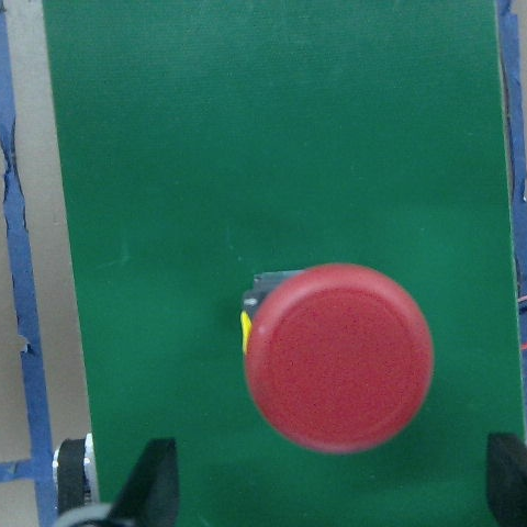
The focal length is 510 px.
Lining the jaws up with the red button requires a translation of 0.001 metres to the right and 0.036 metres up.
